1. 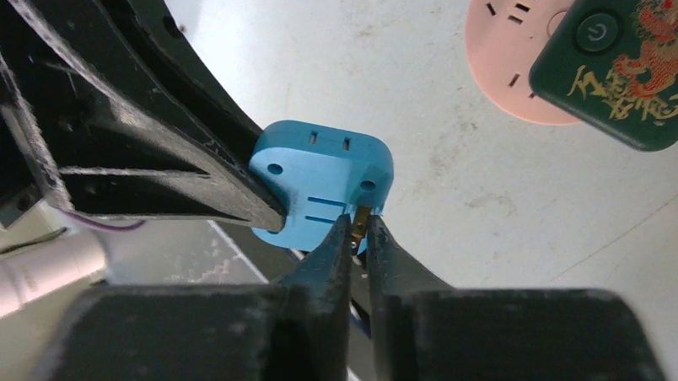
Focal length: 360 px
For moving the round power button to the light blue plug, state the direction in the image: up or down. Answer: Down
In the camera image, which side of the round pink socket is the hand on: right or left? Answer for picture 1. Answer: Left
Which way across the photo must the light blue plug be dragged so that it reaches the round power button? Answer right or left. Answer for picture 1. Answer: Right
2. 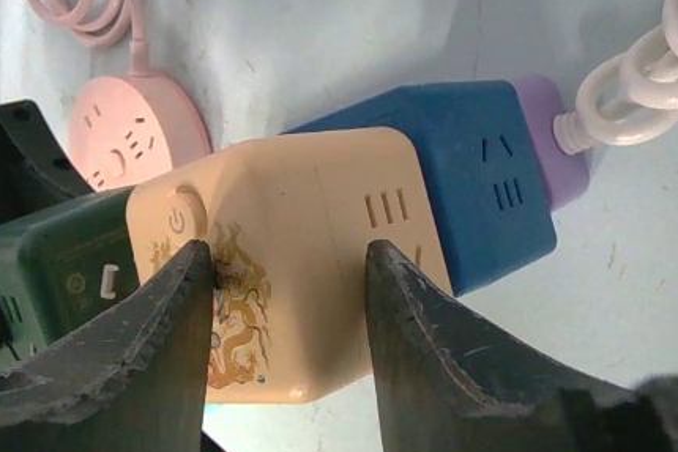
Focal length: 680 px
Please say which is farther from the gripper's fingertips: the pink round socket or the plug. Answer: The pink round socket
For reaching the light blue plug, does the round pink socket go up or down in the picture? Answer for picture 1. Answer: Down
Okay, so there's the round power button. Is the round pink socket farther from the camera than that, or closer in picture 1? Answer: Farther
